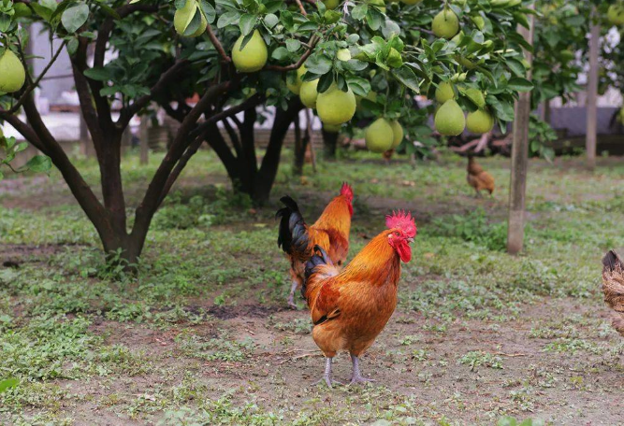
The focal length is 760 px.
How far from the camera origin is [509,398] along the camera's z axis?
380 cm

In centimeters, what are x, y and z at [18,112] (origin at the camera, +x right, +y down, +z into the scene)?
(-222, -76, 571)

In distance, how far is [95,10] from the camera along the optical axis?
6.09 meters

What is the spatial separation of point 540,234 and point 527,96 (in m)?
2.16

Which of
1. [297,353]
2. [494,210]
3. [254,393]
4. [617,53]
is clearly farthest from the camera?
[617,53]

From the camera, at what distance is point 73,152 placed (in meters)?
15.1

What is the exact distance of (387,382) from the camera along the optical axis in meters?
4.08

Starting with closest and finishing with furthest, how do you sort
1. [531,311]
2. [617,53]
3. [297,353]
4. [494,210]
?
[297,353] → [531,311] → [494,210] → [617,53]

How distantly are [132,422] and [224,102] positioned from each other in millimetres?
3601

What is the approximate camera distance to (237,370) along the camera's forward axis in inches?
164

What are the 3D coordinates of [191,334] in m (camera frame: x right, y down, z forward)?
(-0.75, 0.76, 4.72)

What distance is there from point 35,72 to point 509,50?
9427mm

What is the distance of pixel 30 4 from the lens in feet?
14.2

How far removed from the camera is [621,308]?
427 centimetres

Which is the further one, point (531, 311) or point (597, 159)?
point (597, 159)

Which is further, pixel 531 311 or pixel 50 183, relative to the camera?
pixel 50 183

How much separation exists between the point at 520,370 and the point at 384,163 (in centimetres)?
1090

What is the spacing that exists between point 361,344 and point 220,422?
99 centimetres

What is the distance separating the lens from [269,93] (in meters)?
5.30

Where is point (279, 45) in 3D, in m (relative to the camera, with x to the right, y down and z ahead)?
(-0.20, -1.04, 4.68)

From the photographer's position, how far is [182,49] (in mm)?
6488

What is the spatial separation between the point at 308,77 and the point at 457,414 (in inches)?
70.2

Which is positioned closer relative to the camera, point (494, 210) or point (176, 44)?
point (176, 44)
